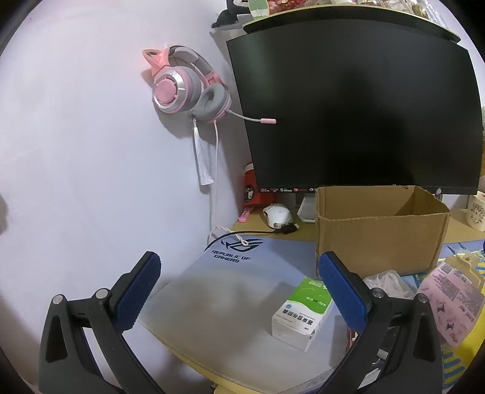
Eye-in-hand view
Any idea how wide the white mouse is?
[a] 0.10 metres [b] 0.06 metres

b

